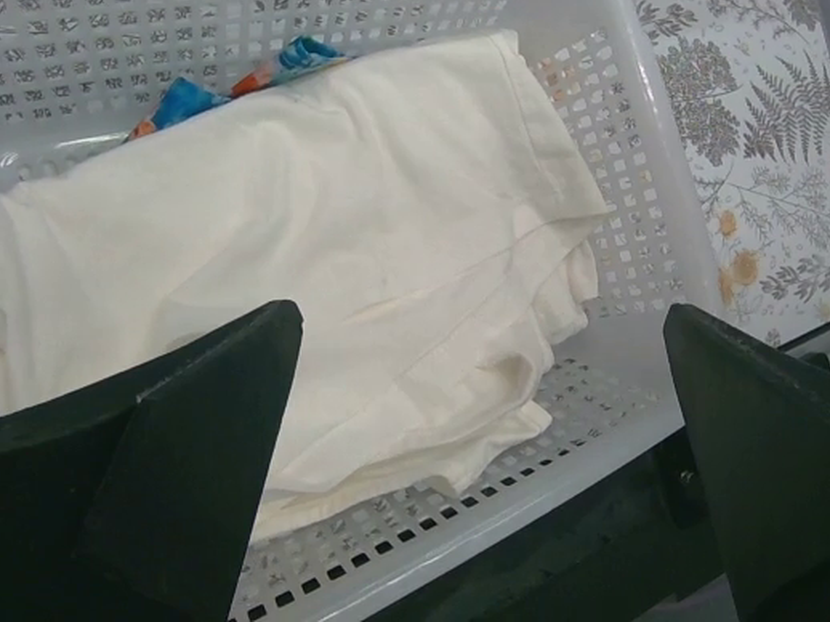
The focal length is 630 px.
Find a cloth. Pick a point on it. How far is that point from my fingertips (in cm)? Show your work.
Where the fingertips would meet: pixel (481, 319), depth ≈ 14.9 cm
Cloth: pixel (406, 193), depth ≈ 33.5 cm
Forward = object depth − fingertip depth = 33.5 − 14.9 = 18.6 cm
Right of the fingertips ≈ -4.2 cm
Down from the fingertips ≈ -4.5 cm
Distance = √(forward² + right² + down²) = √(18.6² + (-4.2)² + (-4.5)²) = 19.6 cm
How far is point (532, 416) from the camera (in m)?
0.308
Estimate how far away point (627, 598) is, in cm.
41.6
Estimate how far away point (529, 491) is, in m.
0.277
